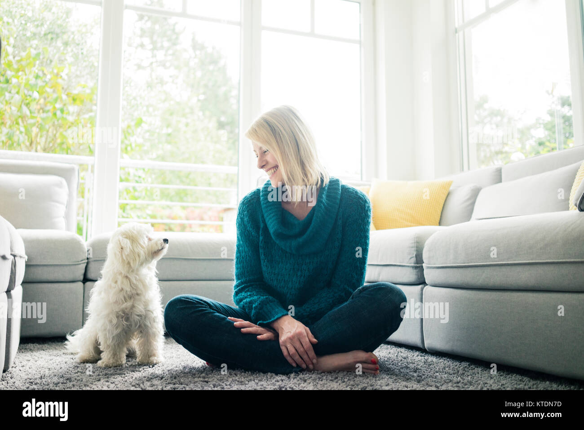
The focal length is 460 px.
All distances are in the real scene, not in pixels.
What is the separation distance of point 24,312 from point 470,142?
3.13m

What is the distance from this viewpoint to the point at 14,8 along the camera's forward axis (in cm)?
341

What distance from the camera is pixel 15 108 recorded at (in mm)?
3529

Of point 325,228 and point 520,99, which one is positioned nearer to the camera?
point 325,228

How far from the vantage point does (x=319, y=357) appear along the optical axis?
1345 mm

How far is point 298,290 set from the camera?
146 cm

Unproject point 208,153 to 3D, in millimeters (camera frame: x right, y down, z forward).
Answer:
(-1197, -879, 6645)

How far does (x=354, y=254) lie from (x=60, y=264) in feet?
4.49

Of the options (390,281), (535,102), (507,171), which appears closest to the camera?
(390,281)

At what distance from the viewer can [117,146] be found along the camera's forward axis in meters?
3.38

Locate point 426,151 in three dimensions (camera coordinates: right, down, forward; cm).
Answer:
(108, -51, 373)

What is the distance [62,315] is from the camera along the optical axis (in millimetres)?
2047

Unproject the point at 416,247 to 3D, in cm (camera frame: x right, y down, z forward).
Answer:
(48, 13, 180)

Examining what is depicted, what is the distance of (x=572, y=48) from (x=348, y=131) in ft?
5.87

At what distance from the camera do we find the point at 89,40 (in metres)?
3.49

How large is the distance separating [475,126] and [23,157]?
3.34 metres

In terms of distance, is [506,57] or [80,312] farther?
[506,57]

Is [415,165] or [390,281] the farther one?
[415,165]

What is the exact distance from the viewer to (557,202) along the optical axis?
200cm

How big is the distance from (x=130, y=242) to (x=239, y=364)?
563 millimetres

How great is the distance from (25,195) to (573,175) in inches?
106

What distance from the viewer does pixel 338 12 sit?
4.09 meters

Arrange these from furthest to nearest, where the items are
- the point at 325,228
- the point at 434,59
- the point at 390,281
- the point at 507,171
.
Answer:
the point at 434,59 > the point at 507,171 > the point at 390,281 > the point at 325,228
